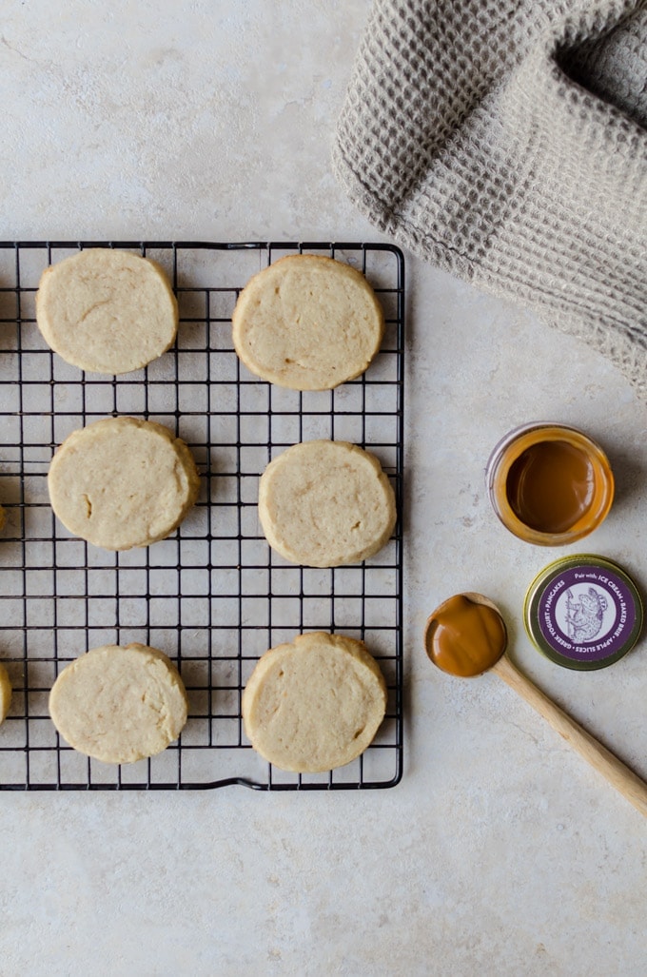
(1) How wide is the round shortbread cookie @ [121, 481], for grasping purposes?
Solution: Around 6.4 centimeters.
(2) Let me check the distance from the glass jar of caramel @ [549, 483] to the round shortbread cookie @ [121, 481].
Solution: Around 18.5 centimeters.
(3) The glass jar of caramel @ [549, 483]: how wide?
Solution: Around 5.6 centimeters.
